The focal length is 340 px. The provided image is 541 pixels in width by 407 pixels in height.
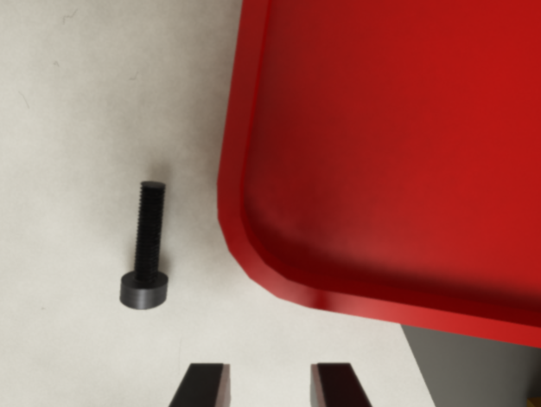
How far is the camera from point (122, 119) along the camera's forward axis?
0.363 feet

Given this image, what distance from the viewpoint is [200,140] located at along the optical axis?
11.2 cm

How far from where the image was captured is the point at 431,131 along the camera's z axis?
10.5 cm

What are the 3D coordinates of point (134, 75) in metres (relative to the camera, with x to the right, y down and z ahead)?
(-0.044, -0.041, 0.108)

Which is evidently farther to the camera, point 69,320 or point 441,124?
point 69,320

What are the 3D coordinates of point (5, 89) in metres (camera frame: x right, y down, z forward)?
(-0.086, -0.037, 0.110)

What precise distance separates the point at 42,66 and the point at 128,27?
3.1 cm

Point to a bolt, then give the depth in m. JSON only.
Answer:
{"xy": [146, 275], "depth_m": 0.110}

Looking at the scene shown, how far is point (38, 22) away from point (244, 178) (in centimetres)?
8.0

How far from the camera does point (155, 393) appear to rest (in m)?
0.132

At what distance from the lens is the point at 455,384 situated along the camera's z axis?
0.416 ft

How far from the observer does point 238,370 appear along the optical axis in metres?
0.129

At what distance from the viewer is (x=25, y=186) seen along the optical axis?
0.382ft

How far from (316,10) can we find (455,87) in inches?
1.88

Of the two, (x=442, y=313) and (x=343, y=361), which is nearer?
(x=442, y=313)

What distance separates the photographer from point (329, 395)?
8.1 centimetres
